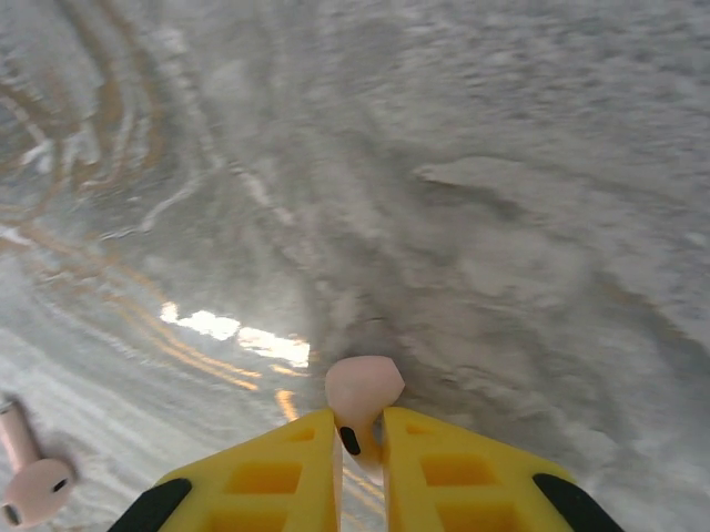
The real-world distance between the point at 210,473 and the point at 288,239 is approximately 4.7 cm.
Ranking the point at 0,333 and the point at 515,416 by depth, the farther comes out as the point at 0,333.
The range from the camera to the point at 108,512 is 12.5 cm.
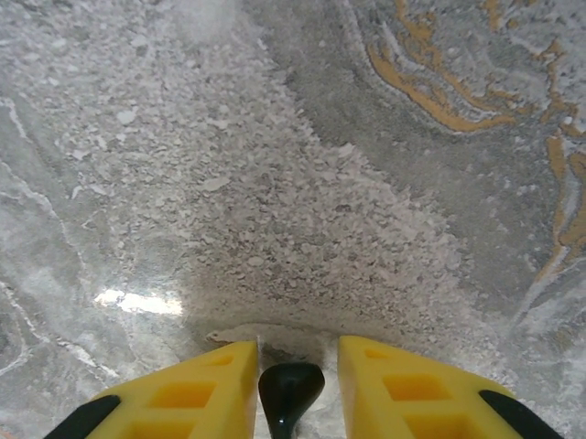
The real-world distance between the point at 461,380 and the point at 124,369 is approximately 8.2 cm.
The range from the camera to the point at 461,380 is 6.7 cm.
